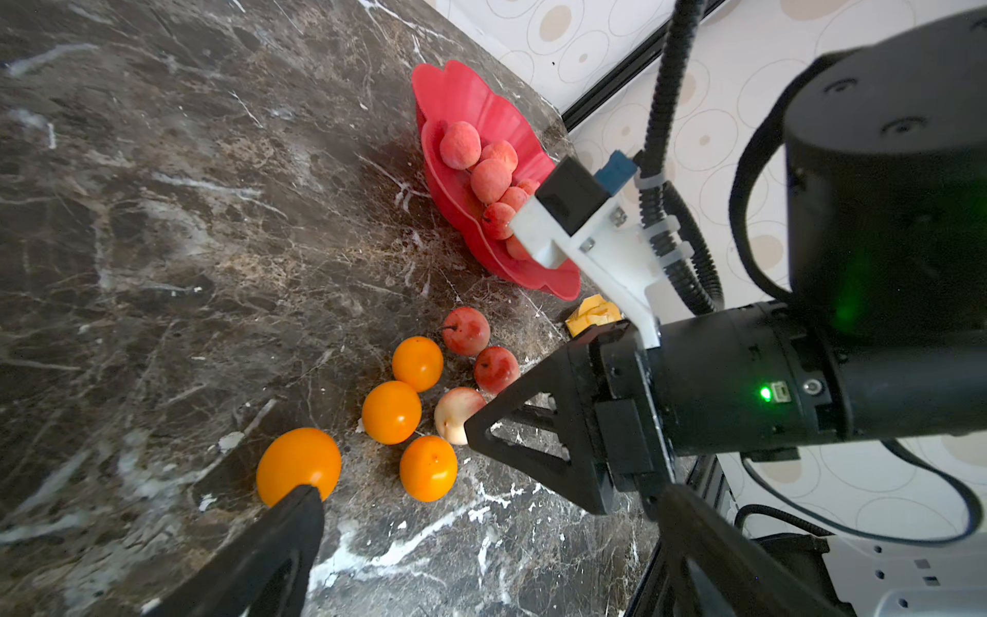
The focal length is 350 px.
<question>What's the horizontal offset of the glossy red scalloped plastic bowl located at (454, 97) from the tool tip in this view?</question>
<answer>left: 1.4 inches</answer>
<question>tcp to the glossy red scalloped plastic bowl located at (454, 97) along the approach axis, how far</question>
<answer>13.8 inches</answer>
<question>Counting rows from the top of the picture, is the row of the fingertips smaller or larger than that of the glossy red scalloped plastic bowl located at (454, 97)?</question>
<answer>larger</answer>
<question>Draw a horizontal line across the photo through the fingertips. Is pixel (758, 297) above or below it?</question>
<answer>above</answer>
